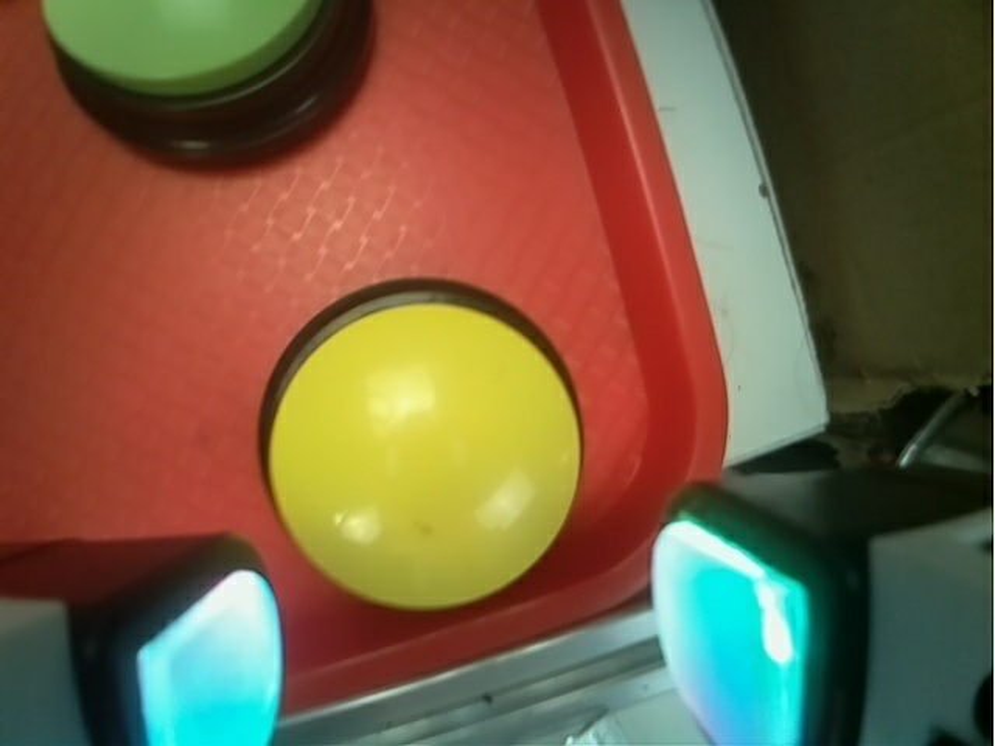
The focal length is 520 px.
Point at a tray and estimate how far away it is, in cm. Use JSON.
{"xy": [492, 159], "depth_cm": 14.6}
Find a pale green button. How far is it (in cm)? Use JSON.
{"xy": [167, 47], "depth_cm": 10.4}
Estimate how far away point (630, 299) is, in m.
0.151
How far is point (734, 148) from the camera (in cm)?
15.7
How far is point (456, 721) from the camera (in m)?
0.142
